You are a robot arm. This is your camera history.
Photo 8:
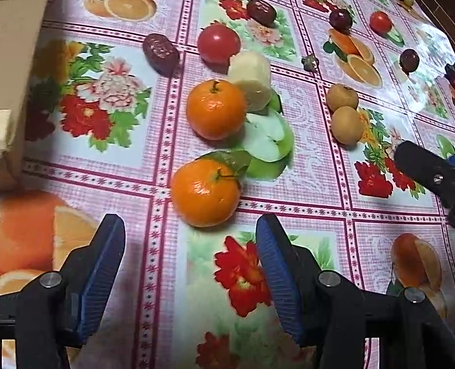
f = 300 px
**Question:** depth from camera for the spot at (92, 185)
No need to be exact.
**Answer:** approx. 15 centimeters

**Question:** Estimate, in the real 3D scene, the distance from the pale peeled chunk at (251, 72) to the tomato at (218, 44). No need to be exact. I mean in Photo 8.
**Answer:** approx. 4 centimeters

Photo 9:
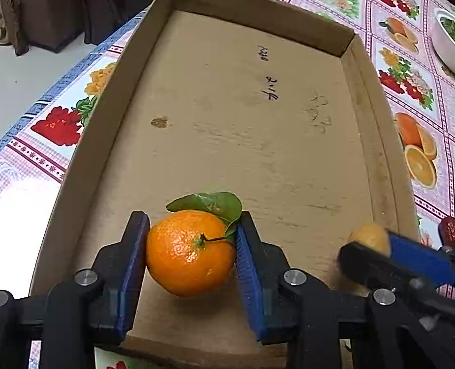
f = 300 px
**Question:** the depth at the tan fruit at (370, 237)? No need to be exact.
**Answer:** approx. 15 centimeters

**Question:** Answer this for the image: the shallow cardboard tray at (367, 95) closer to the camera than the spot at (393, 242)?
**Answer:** nope

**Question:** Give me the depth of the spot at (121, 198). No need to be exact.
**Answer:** approx. 17 centimeters

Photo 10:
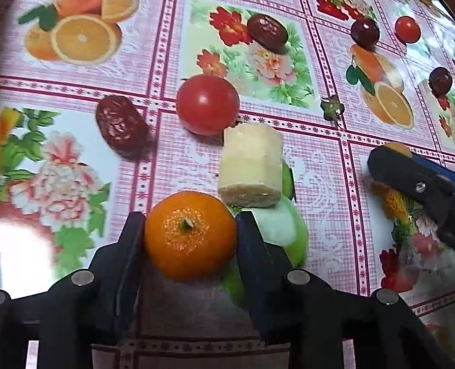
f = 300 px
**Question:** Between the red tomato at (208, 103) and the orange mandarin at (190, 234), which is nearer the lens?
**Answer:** the orange mandarin

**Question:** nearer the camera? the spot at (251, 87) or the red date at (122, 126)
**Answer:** the red date at (122, 126)

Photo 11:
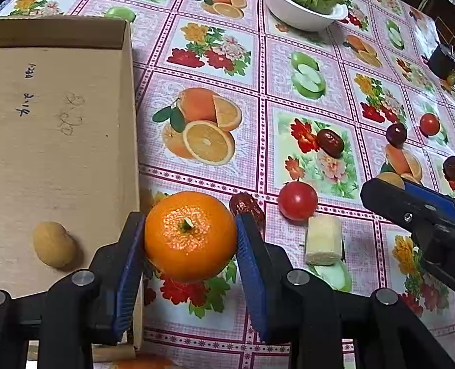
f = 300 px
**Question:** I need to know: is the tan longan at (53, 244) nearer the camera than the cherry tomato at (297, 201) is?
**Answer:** yep

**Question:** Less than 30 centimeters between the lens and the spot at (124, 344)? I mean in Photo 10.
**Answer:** yep

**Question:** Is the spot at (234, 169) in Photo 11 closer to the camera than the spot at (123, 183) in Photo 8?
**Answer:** nope

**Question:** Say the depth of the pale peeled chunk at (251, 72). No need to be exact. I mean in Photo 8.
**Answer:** approx. 18 centimeters

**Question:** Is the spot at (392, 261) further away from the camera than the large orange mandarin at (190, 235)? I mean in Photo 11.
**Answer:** yep

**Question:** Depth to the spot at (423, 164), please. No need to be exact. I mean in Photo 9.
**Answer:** approx. 26 centimeters

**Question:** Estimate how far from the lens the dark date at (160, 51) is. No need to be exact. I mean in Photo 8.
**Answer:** approx. 18 centimeters

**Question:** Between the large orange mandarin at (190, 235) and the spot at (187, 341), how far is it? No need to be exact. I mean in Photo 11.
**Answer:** approx. 12 centimeters

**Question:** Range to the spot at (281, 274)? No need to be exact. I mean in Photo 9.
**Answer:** approx. 9 centimeters

